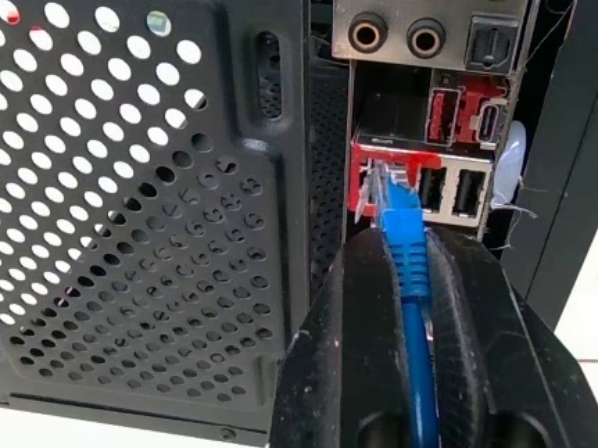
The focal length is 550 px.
Would the port at (432, 189) be more than 5.8cm from the camera in this shot?
[A] No
[B] Yes
B
Q: distance between the point at (504, 142) and the point at (311, 222)?
[A] 3.4cm
[B] 4.9cm
[C] 1.7cm
[D] 2.4cm
B
Check whether the distance from the camera to the point at (272, 29) exceeds 5cm.
[A] No
[B] Yes
B
The port at (432, 189) from the point at (165, 244), distance?
[A] 3.4cm
[B] 0.8cm
[C] 1.6cm
[D] 6.8cm
D
How far is the point at (149, 140) from where the picture was taken?
[A] 12.3cm
[B] 23.1cm
A
